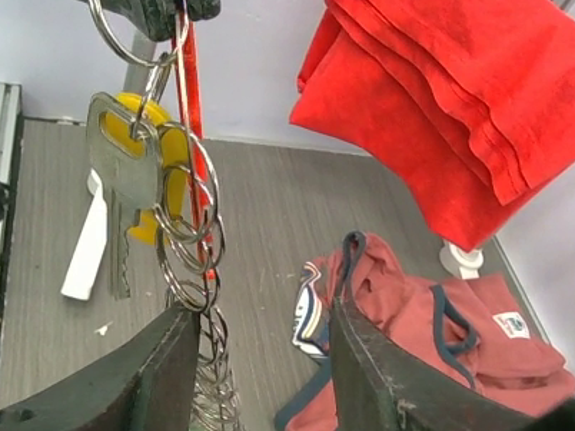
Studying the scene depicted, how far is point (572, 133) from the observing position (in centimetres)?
52.1

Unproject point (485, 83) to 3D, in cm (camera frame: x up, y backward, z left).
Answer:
(12.4, -54.1, -18.7)

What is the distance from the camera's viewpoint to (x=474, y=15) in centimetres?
53.4

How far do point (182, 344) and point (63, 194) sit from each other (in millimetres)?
626

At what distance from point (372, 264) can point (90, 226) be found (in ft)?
1.149

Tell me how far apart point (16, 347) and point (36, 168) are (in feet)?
0.822

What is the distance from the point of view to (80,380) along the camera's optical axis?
8.9 cm

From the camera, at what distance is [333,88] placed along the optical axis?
66.2cm

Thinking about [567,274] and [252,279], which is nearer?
[252,279]

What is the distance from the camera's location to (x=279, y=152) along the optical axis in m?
0.871

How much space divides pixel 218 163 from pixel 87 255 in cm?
26.0

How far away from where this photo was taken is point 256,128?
884 millimetres

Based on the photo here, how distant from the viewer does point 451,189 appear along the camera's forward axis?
2.093 feet

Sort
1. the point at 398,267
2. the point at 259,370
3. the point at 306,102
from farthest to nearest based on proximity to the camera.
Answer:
the point at 398,267, the point at 306,102, the point at 259,370

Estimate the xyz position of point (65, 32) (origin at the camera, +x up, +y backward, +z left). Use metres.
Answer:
(0.238, -0.734, 0.290)

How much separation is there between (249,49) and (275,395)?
0.480 metres

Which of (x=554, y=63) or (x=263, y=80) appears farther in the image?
(x=263, y=80)

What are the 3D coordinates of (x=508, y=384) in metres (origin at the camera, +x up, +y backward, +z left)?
(-0.209, -0.690, -0.274)

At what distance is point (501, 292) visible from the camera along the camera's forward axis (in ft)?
2.518

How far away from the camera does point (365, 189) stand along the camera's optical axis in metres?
0.880

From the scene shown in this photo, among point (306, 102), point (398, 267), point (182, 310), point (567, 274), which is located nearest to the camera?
point (182, 310)

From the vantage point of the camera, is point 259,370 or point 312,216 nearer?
point 259,370
